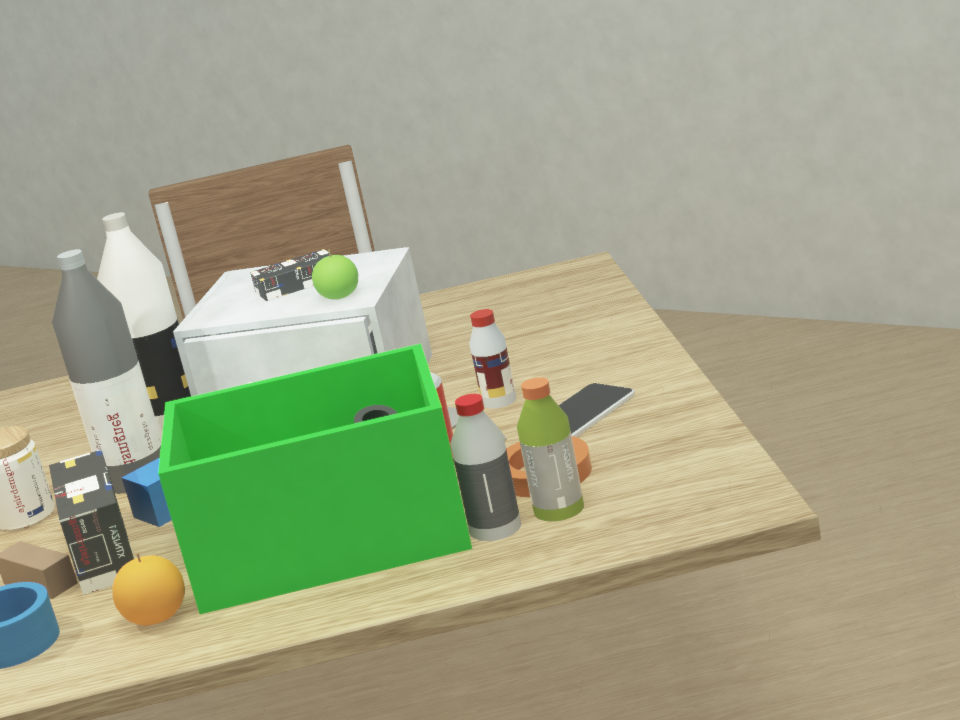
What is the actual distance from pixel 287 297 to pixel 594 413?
45.1 centimetres

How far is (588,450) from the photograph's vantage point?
1851 millimetres

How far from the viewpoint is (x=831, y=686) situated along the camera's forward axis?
106.13 inches

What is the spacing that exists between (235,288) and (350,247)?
3.721 ft

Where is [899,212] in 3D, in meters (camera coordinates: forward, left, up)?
(3.922, -1.025, 0.360)

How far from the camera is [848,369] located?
3.859m

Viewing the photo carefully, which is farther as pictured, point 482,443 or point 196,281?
point 196,281

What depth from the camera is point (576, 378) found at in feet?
6.940

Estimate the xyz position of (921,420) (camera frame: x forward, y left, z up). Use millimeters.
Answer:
(3538, -973, -133)

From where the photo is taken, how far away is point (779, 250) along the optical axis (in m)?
4.165

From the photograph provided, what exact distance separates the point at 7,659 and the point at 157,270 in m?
0.618

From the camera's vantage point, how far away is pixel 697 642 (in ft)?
9.497

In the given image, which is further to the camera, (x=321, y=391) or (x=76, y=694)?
(x=321, y=391)

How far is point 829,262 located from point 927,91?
53.2 centimetres

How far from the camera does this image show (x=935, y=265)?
392.3 centimetres

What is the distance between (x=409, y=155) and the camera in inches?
188.09

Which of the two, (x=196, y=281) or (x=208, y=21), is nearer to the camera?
(x=196, y=281)
